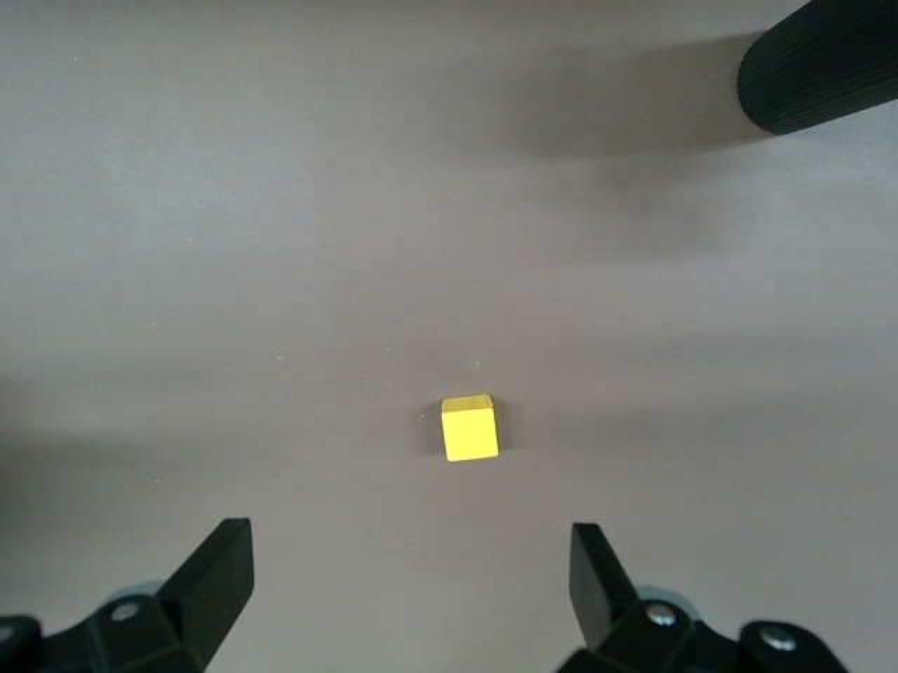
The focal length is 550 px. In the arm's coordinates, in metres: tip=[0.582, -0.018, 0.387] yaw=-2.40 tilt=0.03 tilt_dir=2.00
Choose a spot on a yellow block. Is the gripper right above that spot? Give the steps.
Yellow block: pixel (469, 419)
Where the gripper would land: (441, 340)
Error right in the picture ≈ 0.026 m
Error up in the picture ≈ -0.068 m
Picture right, in the arm's axes = (cos(yaw), sin(yaw)) = (cos(-2.40), sin(-2.40)) = (-0.737, -0.675)
Picture up, in the arm's axes = (-sin(yaw), cos(yaw)) = (0.675, -0.737)
Move = error right × picture right + error up × picture up = 0.026 × (-0.737, -0.675) + (-0.068) × (0.675, -0.737) = (-0.065, 0.033) m
Goal = tip + move = (0.582, -0.018) + (-0.065, 0.033) = (0.517, 0.015) m
Length of the move = √((-0.065)² + 0.033²) = 0.073 m
Lined up (within 0.02 m)? 0.073 ≥ 0.02, so no
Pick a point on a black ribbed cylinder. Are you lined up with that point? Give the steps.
Black ribbed cylinder: pixel (824, 63)
Where the gripper would land: (441, 340)
Error right in the picture ≈ 0.278 m
Error up in the picture ≈ 0.219 m
Picture right, in the arm's axes = (cos(yaw), sin(yaw)) = (cos(-2.40), sin(-2.40)) = (-0.737, -0.675)
Picture up, in the arm's axes = (-sin(yaw), cos(yaw)) = (0.675, -0.737)
Move = error right × picture right + error up × picture up = 0.278 × (-0.737, -0.675) + 0.219 × (0.675, -0.737) = (-0.057, -0.349) m
Goal = tip + move = (0.582, -0.018) + (-0.057, -0.349) = (0.525, -0.367) m
Length of the move = √((-0.057)² + (-0.349)²) = 0.354 m
Lined up (within 0.02 m)? 0.354 ≥ 0.02, so no
